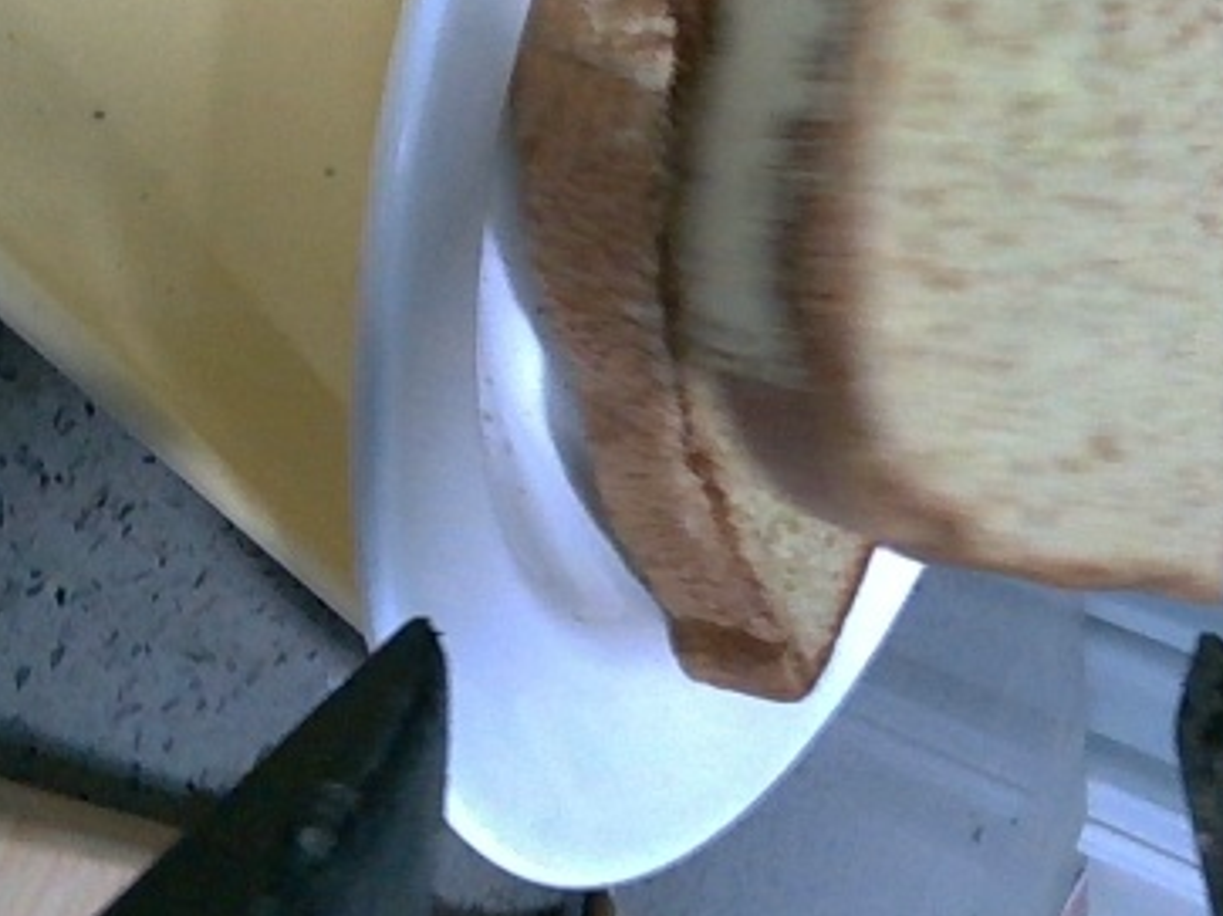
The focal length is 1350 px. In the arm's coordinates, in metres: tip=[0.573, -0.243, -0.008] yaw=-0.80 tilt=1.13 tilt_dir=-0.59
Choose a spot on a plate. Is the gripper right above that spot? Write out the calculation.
Plate: at (599, 765)
Spot straight below the gripper: (384, 565)
Offset right in the image ≈ 0.044 m
Offset up in the image ≈ -0.047 m
Image right, in the arm's axes = (cos(yaw), sin(yaw)) = (cos(-0.80), sin(-0.80)) = (0.697, -0.717)
Image up, in the arm's axes = (-sin(yaw), cos(yaw)) = (0.717, 0.697)
Move = offset right * image right + offset up * image up = 0.044 * (0.697, -0.717) + (-0.047) * (0.717, 0.697) = (-0.003, -0.064) m
New position = tip + move = (0.573, -0.243) + (-0.003, -0.064) = (0.570, -0.307) m
Distance to move = sqrt((-0.003)^2 + (-0.064)^2) = 0.064 m
Lined up (within 0.02 m)? 0.064 >= 0.02, so no
